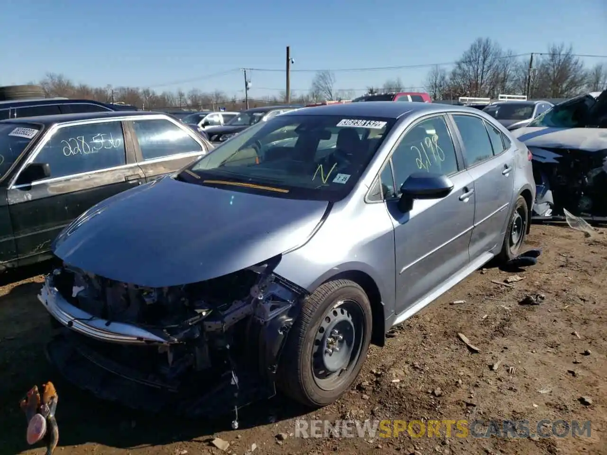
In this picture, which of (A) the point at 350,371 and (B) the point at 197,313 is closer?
(B) the point at 197,313

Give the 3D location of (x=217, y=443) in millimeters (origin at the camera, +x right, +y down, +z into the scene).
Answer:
(-454, 1142, 2473)

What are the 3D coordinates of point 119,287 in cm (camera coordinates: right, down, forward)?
(-99, 32, 251)

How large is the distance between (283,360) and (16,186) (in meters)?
3.44

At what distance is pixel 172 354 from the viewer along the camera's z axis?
236 centimetres

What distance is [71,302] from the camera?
2.70m

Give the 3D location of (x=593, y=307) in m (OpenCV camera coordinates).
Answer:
(2.51, 0.69, 4.05)

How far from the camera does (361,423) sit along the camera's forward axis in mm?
2646

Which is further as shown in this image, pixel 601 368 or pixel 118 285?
pixel 601 368

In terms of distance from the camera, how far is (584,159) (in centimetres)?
612

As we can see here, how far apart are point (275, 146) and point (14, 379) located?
7.99ft

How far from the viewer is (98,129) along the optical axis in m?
5.24

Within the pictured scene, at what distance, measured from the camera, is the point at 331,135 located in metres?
3.54

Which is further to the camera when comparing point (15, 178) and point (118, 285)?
point (15, 178)

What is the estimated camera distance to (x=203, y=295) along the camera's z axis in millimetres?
2490

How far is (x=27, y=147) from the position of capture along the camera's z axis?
469cm

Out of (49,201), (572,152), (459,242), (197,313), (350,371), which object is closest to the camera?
(197,313)

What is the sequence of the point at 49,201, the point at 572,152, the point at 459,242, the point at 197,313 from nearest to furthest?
the point at 197,313, the point at 459,242, the point at 49,201, the point at 572,152

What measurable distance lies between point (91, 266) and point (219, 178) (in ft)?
3.96

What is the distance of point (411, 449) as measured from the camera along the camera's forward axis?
245 centimetres

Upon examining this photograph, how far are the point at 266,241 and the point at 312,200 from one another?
52 centimetres

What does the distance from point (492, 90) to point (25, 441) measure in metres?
69.4

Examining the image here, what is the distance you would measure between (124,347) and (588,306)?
3.77 metres
